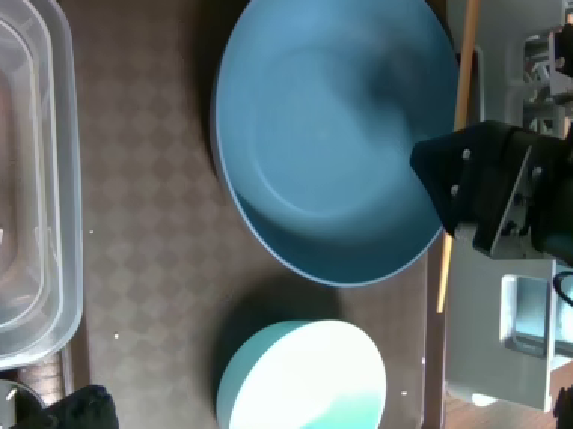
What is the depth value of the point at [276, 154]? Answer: 328 mm.
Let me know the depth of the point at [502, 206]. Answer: 230 mm.
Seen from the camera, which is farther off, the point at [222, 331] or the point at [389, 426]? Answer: The point at [389, 426].
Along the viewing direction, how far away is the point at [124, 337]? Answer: 286 mm.
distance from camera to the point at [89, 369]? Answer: 277 mm.
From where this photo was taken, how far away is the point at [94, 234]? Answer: 275 mm.
